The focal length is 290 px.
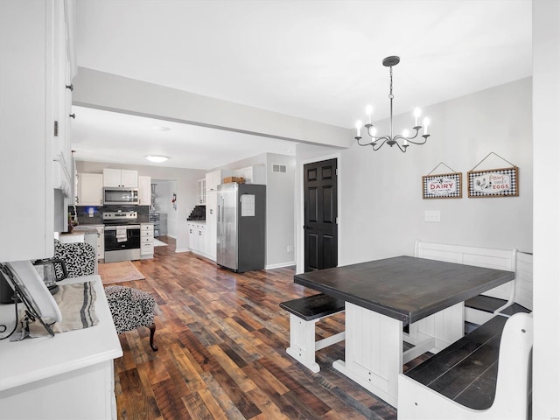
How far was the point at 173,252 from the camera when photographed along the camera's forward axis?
25.9 ft

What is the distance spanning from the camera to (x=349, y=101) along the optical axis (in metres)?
3.04

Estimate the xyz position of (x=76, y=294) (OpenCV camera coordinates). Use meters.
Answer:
(-1.21, 0.50, 1.73)

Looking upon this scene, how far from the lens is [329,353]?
2.51 metres

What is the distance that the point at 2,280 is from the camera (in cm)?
156

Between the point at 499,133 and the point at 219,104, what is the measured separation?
2.69 meters

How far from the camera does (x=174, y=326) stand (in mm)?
3047

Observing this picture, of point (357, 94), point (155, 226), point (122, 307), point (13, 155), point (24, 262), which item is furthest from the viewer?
point (155, 226)

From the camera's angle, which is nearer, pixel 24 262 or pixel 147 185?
pixel 24 262

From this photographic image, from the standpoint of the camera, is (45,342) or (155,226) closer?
(45,342)

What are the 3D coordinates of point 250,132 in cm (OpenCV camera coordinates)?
(-33, -86, 323)

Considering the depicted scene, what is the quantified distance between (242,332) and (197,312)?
0.82 m

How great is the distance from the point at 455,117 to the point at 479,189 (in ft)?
2.57

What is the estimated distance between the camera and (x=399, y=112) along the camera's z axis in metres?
3.42

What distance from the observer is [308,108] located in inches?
129

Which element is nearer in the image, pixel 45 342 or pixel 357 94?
pixel 45 342

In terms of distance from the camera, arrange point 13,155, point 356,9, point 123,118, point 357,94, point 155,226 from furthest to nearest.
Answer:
point 155,226, point 123,118, point 357,94, point 356,9, point 13,155

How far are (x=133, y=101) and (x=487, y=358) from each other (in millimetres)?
3139

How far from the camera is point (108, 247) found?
650cm

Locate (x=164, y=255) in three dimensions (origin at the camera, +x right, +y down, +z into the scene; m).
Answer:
(-2.97, 1.16, 7.48)

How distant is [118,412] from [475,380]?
6.72 ft

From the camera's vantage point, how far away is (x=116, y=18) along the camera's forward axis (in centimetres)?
171

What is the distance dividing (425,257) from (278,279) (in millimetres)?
2516
